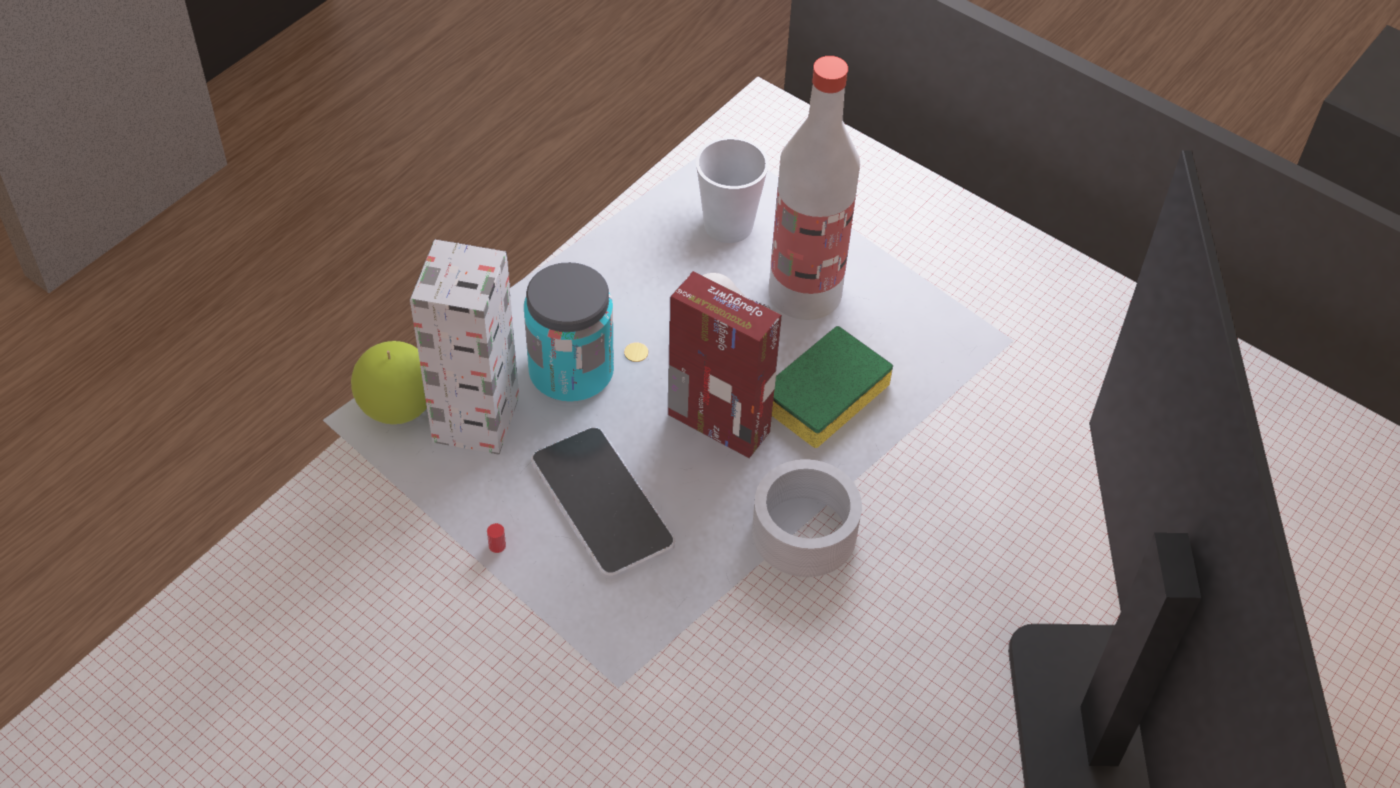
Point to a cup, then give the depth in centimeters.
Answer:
(730, 186), 173.6 centimeters

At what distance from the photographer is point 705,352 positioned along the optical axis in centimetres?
156.3

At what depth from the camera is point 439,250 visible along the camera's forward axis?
151.6 cm

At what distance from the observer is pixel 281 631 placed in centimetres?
151.6

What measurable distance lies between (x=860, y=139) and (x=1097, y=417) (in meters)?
0.508

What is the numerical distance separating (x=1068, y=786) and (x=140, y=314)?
198.3cm

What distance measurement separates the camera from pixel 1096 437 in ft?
5.087

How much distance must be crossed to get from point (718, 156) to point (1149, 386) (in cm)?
58.2

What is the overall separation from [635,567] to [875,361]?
0.319 metres

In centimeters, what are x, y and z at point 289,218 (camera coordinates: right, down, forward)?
(-72.3, -30.9, 305.3)

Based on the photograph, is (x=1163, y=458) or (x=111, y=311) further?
(x=111, y=311)

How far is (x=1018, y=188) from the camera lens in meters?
1.927

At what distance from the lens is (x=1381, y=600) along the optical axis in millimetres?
1566

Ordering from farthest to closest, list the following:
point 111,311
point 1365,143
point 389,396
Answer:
point 111,311 → point 1365,143 → point 389,396

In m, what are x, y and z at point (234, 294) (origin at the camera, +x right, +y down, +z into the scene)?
(-0.790, -0.169, 2.942)

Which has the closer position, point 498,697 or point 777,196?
point 498,697

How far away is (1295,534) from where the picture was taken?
160.8 centimetres

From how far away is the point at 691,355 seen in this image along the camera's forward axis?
1.579 m
